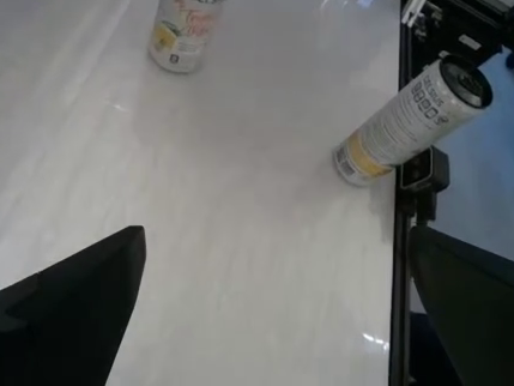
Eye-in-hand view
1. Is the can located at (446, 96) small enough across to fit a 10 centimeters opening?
Yes
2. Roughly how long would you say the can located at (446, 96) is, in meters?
0.158 meters
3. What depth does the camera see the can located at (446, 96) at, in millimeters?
306 millimeters
